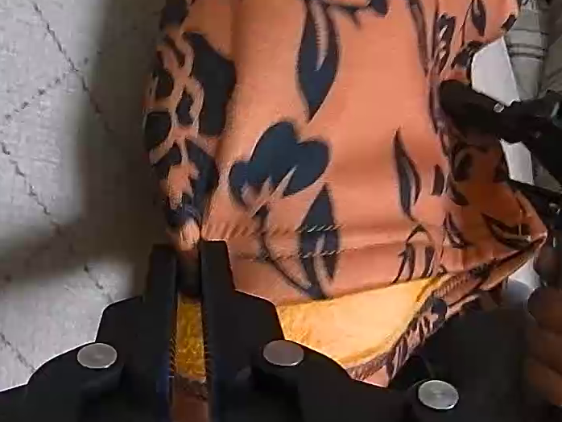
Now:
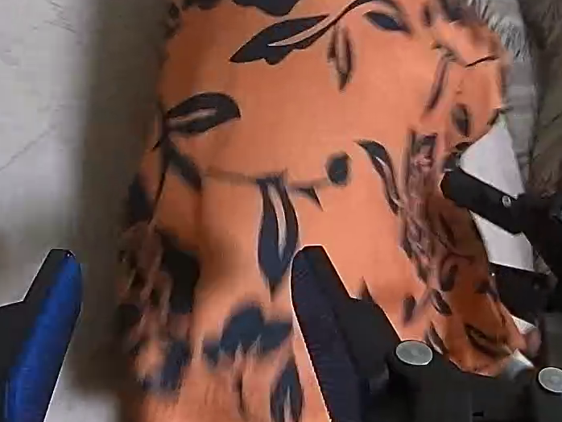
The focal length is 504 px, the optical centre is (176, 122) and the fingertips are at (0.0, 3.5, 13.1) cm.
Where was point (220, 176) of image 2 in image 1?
out of view
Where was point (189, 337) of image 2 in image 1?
[219, 153]
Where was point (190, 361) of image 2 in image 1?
[219, 183]
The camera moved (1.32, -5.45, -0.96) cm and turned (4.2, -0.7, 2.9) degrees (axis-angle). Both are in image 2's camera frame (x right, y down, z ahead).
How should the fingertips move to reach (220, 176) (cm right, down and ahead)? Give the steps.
Same point in image 1: out of view, so can't triangulate
Depth by eye ≈ 14.9 cm
Right of the camera = (x - centre x) × depth / focal length = (220 - 176) × 14.9 / 504 = 1.3 cm
Down from the camera = (y - centre y) × depth / focal length = (176 - 122) × 14.9 / 504 = 1.6 cm
Offset = (right, down, depth) - fingertips = (1.3, 1.6, 14.9) - (0.0, 3.5, 13.1) = (1.3, -1.9, 1.8) cm
Would the fingertips close on that exact spot? no
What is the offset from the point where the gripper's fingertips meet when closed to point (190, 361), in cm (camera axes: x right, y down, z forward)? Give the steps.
Same point in image 1: (219, 183)
Lens distortion: too large to triangulate
Depth by eye ≈ 13.3 cm
Right of the camera ≈ 0.4 cm
Down from the camera ≈ 6.9 cm
Offset = (right, down, depth) - fingertips = (0.4, 6.9, 13.3) - (0.0, 3.5, 13.1) = (0.4, 3.4, 0.2) cm
Would the fingertips close on that exact spot? no
